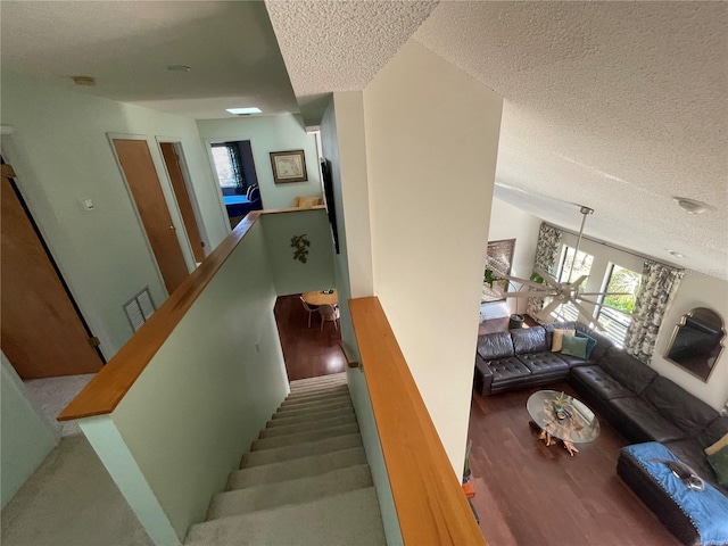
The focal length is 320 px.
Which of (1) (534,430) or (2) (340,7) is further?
(1) (534,430)

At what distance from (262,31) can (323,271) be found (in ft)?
9.46

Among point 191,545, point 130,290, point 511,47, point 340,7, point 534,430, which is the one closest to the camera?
point 340,7

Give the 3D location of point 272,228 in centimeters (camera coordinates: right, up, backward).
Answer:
(-111, 54, -382)

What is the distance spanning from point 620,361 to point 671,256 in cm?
212

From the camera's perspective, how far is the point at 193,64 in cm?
193

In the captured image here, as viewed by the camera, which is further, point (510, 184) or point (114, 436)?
point (510, 184)

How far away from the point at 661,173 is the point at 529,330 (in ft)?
16.9

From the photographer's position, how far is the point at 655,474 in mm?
3463

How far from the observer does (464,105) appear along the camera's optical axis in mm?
1577

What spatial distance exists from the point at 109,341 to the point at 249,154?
6.74 m

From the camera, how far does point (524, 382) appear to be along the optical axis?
523 cm

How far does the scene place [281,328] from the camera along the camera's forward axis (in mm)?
6207

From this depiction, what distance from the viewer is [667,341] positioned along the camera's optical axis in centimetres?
486

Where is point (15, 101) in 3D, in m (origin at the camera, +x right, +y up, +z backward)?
(-2.14, 1.05, -1.94)

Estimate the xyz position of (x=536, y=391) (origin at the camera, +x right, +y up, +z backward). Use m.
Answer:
(2.82, -1.95, -5.17)

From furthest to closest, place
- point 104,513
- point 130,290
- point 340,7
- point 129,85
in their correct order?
point 130,290 > point 129,85 > point 104,513 > point 340,7

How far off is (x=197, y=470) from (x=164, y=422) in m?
0.44

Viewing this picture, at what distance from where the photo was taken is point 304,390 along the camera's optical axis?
14.4ft

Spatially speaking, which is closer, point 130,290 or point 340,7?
point 340,7

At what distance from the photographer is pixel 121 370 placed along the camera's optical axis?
44.4 inches

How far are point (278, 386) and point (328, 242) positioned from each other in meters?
1.87

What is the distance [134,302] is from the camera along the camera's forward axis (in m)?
2.93
